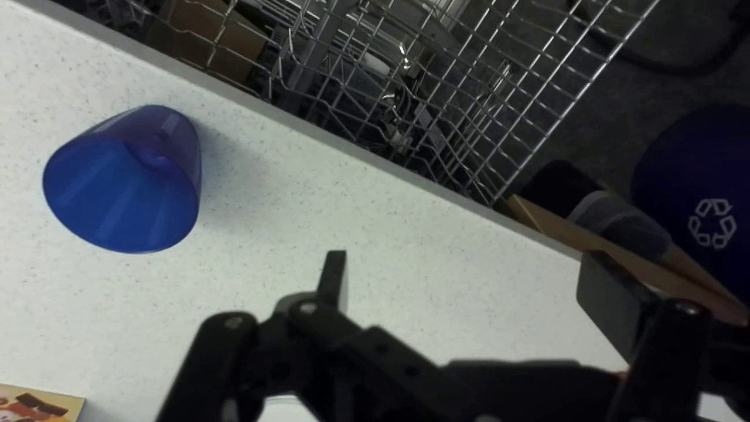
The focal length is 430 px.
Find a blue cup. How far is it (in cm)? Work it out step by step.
Position in the image: (120, 180)
Endpoints: (106, 120), (149, 251)
Size in pixels = sqrt((149 - 106)^2 + (251 - 120)^2) = 138 px
Physical size ≈ 7.8 cm
Distance = focal length * physical size / size in pixels = 430 * 7.8 / 138 = 24.3 cm
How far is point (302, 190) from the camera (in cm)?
34.1
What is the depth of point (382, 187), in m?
0.349
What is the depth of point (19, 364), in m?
0.400
